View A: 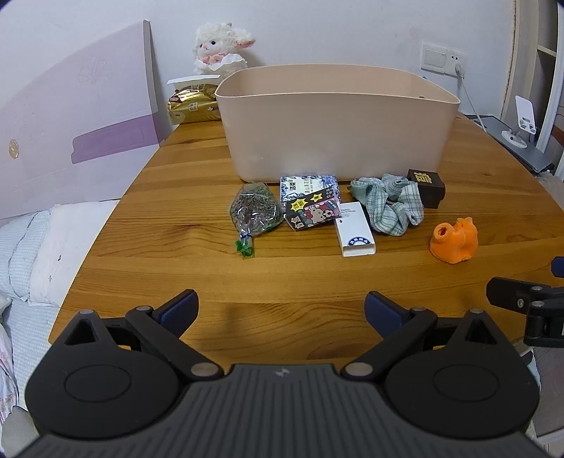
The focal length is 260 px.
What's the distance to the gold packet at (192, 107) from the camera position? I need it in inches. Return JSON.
{"estimate_in": 19.6}
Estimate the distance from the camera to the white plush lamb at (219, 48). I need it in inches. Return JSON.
{"estimate_in": 19.9}
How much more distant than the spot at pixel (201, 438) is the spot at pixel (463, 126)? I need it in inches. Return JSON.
{"estimate_in": 17.5}
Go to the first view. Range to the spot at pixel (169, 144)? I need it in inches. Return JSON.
{"estimate_in": 17.9}
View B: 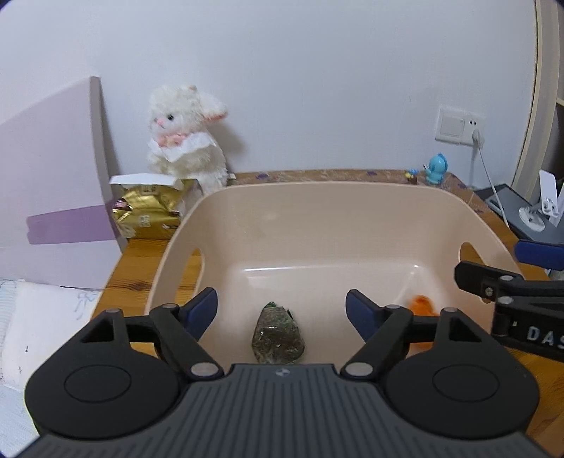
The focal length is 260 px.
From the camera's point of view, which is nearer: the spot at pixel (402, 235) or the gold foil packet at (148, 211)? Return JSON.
{"estimate": "spot at pixel (402, 235)"}
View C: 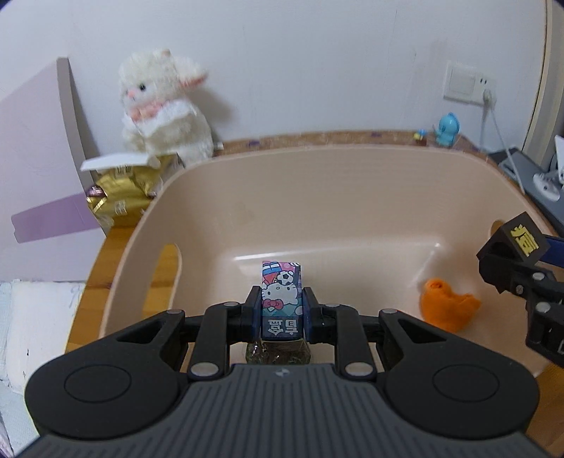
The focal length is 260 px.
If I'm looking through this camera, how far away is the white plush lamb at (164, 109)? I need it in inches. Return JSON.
{"estimate_in": 13.2}
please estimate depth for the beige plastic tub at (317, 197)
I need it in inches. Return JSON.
{"estimate_in": 9.7}
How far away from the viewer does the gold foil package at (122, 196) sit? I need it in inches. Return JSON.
{"estimate_in": 12.5}
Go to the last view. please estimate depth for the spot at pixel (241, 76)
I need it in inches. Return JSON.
{"estimate_in": 16.5}
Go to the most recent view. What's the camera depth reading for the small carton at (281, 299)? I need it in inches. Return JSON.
{"estimate_in": 5.4}
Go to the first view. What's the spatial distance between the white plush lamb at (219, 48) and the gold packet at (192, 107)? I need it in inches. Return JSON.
{"estimate_in": 6.9}
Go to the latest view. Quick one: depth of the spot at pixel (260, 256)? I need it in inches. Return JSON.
{"estimate_in": 11.0}
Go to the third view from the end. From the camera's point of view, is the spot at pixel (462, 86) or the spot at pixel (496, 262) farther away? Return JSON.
{"estimate": "spot at pixel (462, 86)"}
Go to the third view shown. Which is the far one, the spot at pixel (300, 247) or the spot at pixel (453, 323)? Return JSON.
{"estimate": "spot at pixel (300, 247)"}
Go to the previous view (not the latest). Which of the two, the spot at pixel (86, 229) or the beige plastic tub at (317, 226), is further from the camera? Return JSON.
{"estimate": "spot at pixel (86, 229)"}
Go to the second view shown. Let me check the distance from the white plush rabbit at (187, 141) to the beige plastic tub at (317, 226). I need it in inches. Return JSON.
{"estimate_in": 10.8}
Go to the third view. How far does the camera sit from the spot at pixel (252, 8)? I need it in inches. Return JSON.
{"estimate_in": 12.9}
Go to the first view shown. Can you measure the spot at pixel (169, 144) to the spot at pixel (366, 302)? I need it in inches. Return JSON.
{"estimate_in": 18.1}
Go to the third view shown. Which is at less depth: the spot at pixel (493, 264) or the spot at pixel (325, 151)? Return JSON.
{"estimate": "spot at pixel (493, 264)"}
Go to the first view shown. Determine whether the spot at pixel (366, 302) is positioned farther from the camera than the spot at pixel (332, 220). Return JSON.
{"estimate": false}
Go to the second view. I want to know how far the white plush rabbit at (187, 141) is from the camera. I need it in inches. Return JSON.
{"estimate_in": 16.3}
